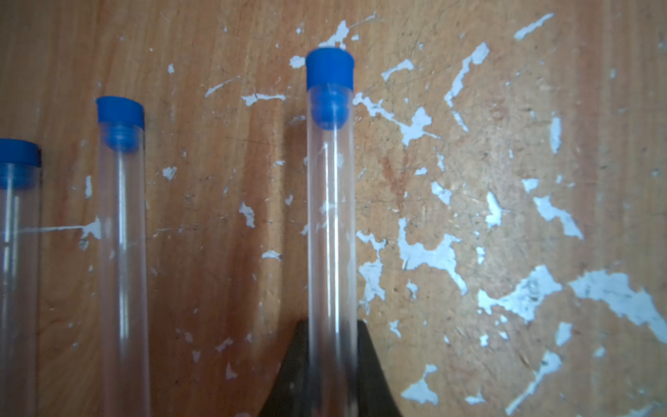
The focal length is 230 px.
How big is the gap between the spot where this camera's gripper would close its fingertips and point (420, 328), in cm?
3.4

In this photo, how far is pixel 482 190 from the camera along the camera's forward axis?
0.325 feet

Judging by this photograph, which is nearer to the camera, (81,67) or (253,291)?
(253,291)

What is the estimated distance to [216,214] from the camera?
0.108 meters

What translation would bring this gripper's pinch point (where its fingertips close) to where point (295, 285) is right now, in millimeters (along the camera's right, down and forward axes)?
(-18, -16, 6)

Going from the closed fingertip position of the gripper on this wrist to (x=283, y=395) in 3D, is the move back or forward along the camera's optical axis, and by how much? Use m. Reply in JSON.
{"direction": "back", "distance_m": 0.038}

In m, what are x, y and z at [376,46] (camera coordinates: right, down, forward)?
(0.018, -0.068, 0.110)

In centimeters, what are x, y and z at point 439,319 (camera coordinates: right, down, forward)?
(4.2, 4.5, 9.5)

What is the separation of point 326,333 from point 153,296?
0.290 ft

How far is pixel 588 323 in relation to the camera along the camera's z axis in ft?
0.297

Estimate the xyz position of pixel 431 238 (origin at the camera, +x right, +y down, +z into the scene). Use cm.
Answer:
(4.0, 1.4, 9.9)

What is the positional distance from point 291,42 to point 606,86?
14.0 cm

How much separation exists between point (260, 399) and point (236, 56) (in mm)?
148

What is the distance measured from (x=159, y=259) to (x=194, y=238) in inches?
0.75

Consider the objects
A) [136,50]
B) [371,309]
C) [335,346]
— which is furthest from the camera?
[136,50]

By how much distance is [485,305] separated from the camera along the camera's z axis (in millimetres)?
94

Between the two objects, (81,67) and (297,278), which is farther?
(81,67)

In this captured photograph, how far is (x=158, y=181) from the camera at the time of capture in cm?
11.3

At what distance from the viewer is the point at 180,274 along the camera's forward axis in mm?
107

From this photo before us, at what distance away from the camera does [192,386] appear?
0.101 meters

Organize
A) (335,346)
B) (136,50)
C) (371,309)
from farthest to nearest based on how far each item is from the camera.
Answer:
(136,50), (371,309), (335,346)

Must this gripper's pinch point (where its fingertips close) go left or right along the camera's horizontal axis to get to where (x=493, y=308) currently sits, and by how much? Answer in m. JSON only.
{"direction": "right", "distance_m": 0.062}

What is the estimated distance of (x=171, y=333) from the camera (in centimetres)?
10.5

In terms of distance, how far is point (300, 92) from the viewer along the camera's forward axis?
0.363 feet

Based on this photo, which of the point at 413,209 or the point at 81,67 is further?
the point at 81,67

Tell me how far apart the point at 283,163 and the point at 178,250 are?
6.2 centimetres

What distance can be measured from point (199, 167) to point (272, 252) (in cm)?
5.2
